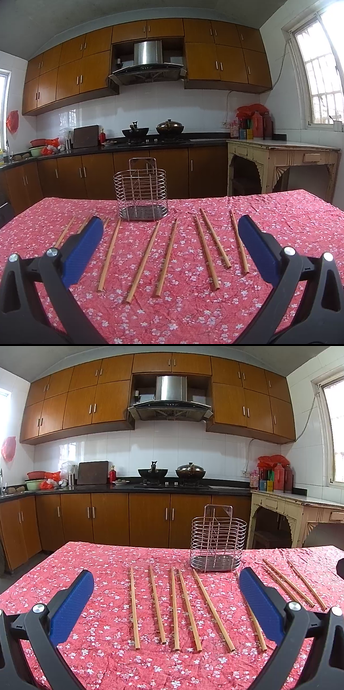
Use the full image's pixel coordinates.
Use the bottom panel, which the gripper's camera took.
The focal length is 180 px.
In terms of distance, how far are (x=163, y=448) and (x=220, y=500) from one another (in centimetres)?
96.1

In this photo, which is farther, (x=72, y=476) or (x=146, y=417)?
(x=72, y=476)

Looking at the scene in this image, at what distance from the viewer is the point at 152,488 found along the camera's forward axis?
1591mm

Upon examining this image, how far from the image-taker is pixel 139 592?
348 mm

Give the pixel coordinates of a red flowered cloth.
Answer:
(116, 671)

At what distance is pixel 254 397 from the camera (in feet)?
4.961

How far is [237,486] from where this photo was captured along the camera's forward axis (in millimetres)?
2094

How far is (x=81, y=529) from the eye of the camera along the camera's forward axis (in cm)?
160.5

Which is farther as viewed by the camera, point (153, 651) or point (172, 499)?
point (172, 499)

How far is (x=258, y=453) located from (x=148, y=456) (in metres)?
1.434

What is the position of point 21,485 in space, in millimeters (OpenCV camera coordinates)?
(-2042, -455, 1709)

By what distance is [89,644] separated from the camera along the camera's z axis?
0.634ft

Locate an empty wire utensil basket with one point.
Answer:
(219, 543)

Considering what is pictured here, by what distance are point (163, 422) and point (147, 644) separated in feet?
7.194

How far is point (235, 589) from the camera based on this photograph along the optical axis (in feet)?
1.181

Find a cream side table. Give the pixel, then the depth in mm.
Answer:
(307, 511), 788 mm

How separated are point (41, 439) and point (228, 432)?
8.044 feet

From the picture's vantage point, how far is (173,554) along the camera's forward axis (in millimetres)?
548

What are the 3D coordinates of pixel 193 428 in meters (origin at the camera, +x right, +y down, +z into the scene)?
(0.269, -1.097, 1.950)

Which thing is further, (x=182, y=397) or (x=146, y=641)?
(x=182, y=397)
